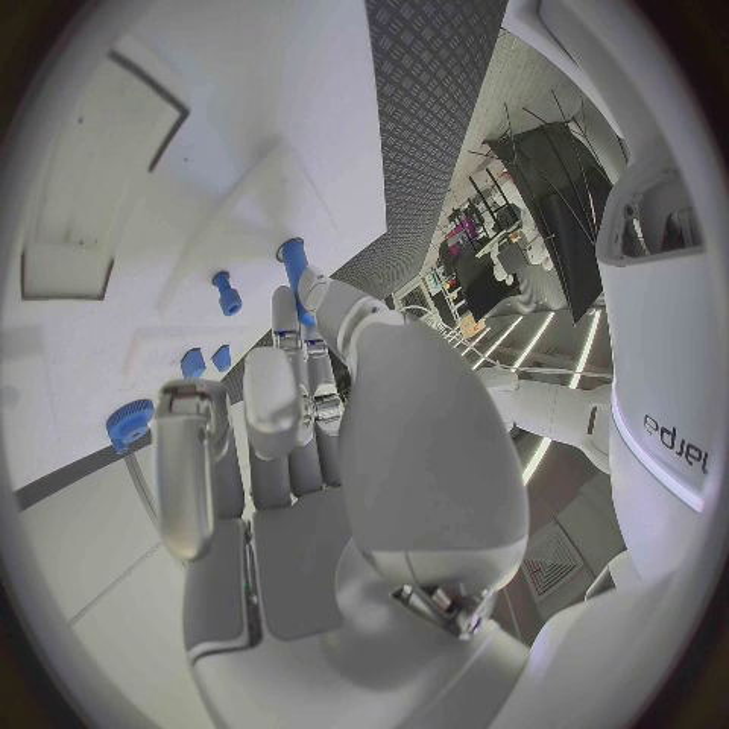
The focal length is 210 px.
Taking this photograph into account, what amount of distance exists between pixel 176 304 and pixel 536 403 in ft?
1.77

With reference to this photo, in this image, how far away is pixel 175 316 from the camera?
105 millimetres

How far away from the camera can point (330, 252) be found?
0.18 meters

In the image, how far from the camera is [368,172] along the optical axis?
0.387 ft

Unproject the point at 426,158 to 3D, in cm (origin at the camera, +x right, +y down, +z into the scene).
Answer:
(5.8, -14.0, 13.5)

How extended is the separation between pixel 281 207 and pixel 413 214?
182 mm

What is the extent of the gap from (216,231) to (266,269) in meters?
0.06

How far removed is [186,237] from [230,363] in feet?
0.47

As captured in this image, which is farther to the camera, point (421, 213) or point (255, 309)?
point (421, 213)

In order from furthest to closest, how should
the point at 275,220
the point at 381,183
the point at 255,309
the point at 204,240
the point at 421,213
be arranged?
the point at 421,213 > the point at 255,309 > the point at 381,183 > the point at 275,220 > the point at 204,240

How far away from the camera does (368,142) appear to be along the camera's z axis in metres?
0.09

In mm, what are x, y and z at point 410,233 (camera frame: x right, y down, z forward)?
(78, -153, 269)

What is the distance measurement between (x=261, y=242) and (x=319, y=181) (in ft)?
0.15

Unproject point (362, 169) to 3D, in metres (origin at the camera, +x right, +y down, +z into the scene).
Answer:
(0.003, -0.103, 0.112)

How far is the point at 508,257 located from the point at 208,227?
2.40 metres

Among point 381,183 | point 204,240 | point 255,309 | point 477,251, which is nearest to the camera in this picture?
point 204,240

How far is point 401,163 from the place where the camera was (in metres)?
0.13

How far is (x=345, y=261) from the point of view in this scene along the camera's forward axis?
0.730ft

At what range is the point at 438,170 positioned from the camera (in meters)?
0.16

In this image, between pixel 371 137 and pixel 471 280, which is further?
pixel 471 280

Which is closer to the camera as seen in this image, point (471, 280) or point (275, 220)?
point (275, 220)

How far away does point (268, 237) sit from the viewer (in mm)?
112

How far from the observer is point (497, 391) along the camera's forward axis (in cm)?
36.7
